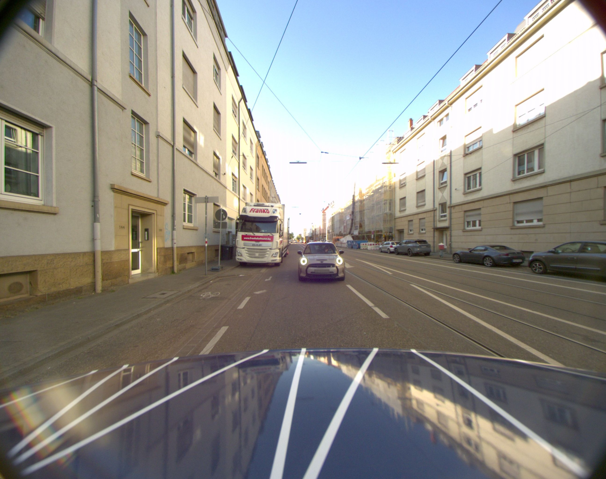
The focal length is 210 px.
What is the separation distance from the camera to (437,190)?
22030mm

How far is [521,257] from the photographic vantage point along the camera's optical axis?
1132 cm

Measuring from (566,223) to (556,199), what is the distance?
58.3 inches

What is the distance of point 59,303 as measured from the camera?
4.73 meters

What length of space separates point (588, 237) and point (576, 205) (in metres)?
1.74

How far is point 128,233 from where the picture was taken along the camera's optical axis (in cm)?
673

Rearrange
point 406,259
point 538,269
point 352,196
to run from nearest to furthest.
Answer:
point 538,269
point 406,259
point 352,196

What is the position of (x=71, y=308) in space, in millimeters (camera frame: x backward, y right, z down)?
(-4802, -5252, 1507)

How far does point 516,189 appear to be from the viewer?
1416 centimetres

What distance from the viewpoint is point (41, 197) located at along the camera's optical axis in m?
4.54

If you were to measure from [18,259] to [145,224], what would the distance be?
3859mm

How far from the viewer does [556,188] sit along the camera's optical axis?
12014 millimetres

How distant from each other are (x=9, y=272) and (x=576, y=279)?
57.9ft

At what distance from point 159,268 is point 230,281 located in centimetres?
270

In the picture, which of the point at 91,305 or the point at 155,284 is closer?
the point at 91,305

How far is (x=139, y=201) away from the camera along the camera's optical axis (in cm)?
712

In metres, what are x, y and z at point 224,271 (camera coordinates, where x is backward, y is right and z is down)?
(-10.55, -3.96, 1.45)

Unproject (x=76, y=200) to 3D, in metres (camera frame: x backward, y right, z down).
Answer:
(-5.13, -5.50, -0.99)

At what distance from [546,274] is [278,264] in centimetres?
1297

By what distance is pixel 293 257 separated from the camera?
20.8 meters

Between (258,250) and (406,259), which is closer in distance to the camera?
(258,250)

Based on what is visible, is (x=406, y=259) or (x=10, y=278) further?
(x=406, y=259)

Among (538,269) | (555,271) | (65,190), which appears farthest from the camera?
(538,269)
